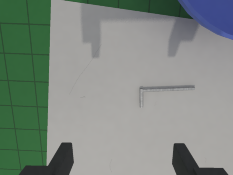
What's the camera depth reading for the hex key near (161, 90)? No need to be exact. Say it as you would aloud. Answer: Twenty-one centimetres.
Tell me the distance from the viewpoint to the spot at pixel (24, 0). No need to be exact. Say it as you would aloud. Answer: Nineteen centimetres.
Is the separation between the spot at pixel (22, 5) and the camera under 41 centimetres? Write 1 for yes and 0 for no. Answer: 1
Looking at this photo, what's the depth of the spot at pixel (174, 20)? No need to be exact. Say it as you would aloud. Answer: Twenty centimetres.
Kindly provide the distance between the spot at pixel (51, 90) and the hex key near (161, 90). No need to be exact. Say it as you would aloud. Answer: Fourteen centimetres.
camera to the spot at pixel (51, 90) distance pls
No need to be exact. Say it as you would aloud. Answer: Twenty-two centimetres.
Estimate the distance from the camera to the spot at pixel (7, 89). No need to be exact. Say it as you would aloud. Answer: Twenty-two centimetres.
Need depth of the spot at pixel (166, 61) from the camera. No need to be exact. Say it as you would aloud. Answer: Twenty-one centimetres.
